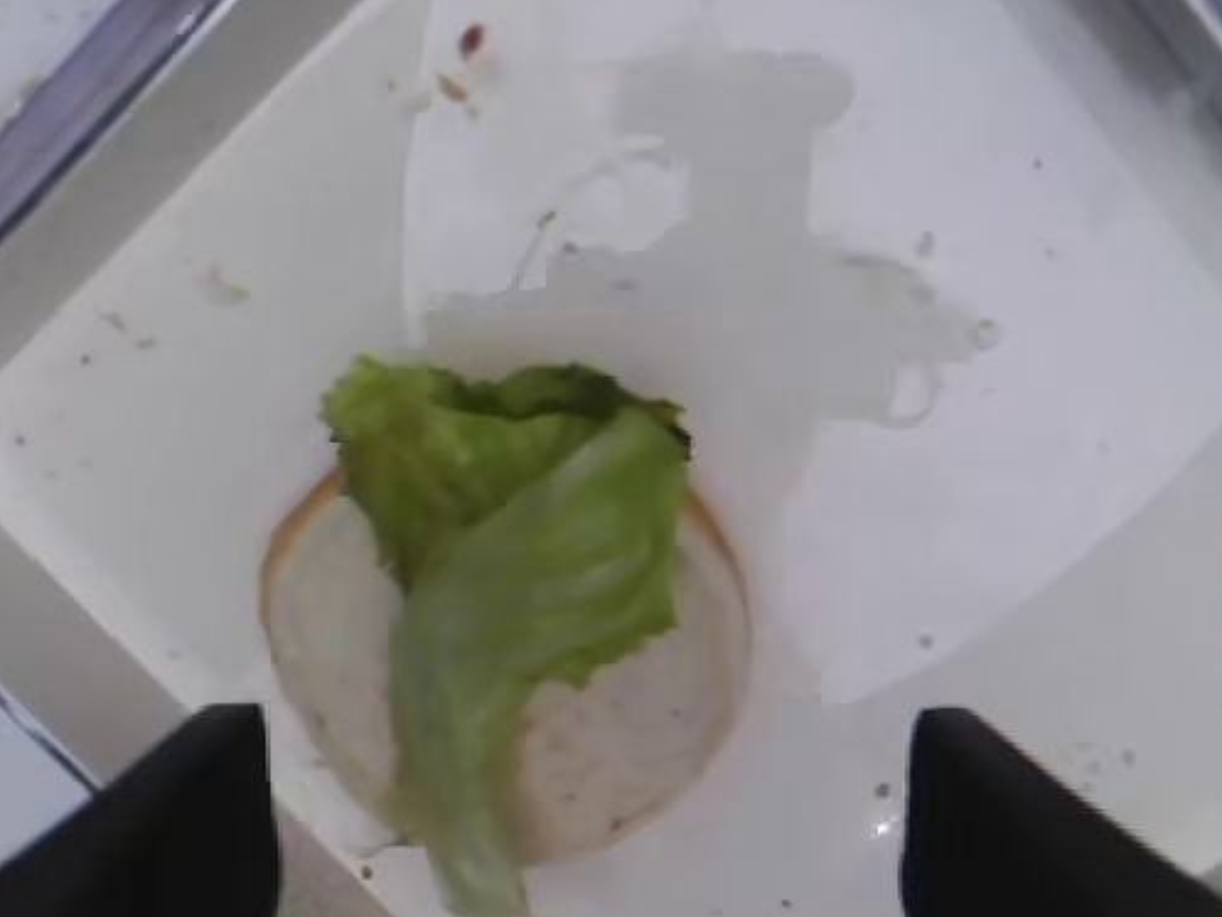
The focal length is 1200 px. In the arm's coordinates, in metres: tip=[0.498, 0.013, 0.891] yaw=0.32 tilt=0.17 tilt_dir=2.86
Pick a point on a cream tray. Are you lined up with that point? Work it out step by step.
Cream tray: at (70, 630)
Going straight down, the gripper lands at: (653, 539)
Gap right in the picture ≈ -0.122 m
Gap up in the picture ≈ -0.038 m
Picture right, in the arm's axes = (cos(yaw), sin(yaw)) = (cos(0.32), sin(0.32)) = (0.949, 0.315)
Picture up, in the arm's axes = (-sin(yaw), cos(yaw)) = (-0.315, 0.949)
Move = gap right × picture right + gap up × picture up = -0.122 × (0.949, 0.315) + (-0.038) × (-0.315, 0.949) = (-0.104, -0.074) m
New position = tip + move = (0.498, 0.013) + (-0.104, -0.074) = (0.394, -0.061) m
Length of the move = √((-0.104)² + (-0.074)²) = 0.128 m
Lined up (within 0.02 m)? 0.128 ≥ 0.02, so no
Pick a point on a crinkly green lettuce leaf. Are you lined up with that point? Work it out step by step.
Crinkly green lettuce leaf: at (522, 571)
Going straight down, the gripper lands at: (653, 539)
Gap right in the picture ≈ -0.021 m
Gap up in the picture ≈ -0.005 m
Picture right, in the arm's axes = (cos(yaw), sin(yaw)) = (cos(0.32), sin(0.32)) = (0.949, 0.315)
Picture up, in the arm's axes = (-sin(yaw), cos(yaw)) = (-0.315, 0.949)
Move = gap right × picture right + gap up × picture up = -0.021 × (0.949, 0.315) + (-0.005) × (-0.315, 0.949) = (-0.018, -0.011) m
New position = tip + move = (0.498, 0.013) + (-0.018, -0.011) = (0.480, 0.002) m
Length of the move = √((-0.018)² + (-0.011)²) = 0.021 m
Lined up (within 0.02 m)? 0.021 ≥ 0.02, so no
